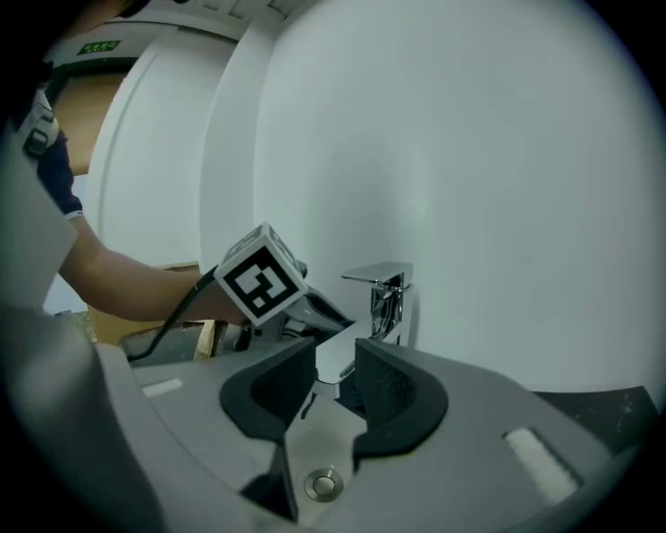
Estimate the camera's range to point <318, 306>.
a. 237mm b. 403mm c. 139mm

a. 237mm

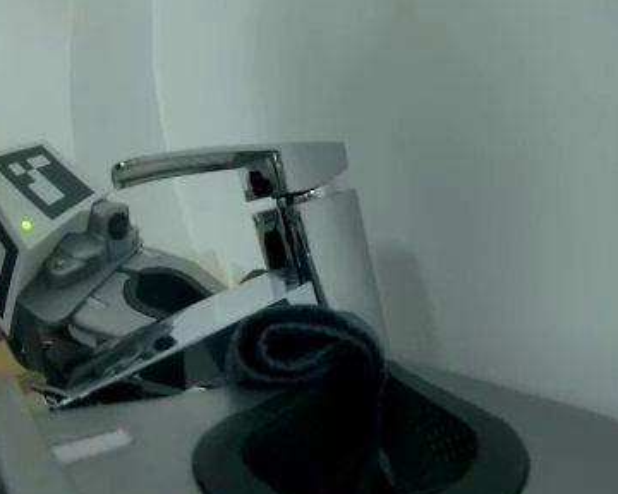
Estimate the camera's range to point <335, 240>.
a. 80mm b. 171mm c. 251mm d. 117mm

d. 117mm

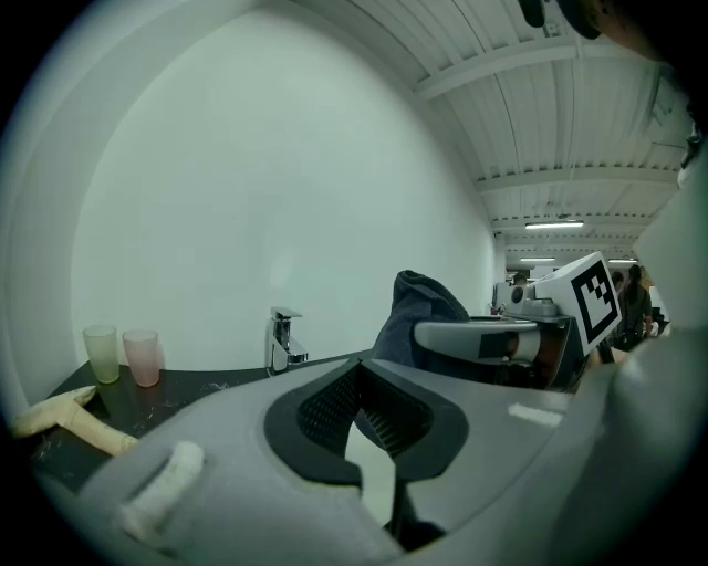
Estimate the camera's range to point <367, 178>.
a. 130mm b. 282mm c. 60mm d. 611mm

d. 611mm

